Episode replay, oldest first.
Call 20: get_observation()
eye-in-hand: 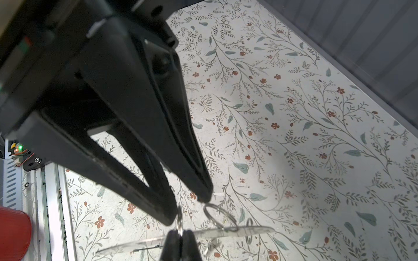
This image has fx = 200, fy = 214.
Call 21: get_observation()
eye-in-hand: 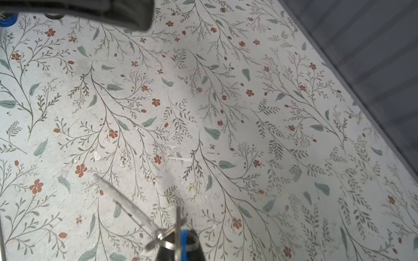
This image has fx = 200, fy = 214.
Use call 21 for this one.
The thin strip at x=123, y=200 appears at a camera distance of twenty-nine centimetres.
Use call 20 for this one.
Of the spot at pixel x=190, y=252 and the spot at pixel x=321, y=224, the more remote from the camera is the spot at pixel x=321, y=224.
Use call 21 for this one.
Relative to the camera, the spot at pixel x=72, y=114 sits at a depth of thirty-one centimetres.
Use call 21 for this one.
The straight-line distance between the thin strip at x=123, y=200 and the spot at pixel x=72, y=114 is seventeen centimetres.
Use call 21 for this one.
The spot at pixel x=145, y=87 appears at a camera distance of thirty-seven centimetres.
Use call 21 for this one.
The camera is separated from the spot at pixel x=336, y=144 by forty-five centimetres.
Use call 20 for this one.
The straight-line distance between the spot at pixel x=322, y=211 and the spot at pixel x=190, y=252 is thirty-nine centimetres.
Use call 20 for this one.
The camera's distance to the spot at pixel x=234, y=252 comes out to thirty-five centimetres.
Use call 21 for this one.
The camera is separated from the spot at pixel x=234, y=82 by forty-four centimetres.
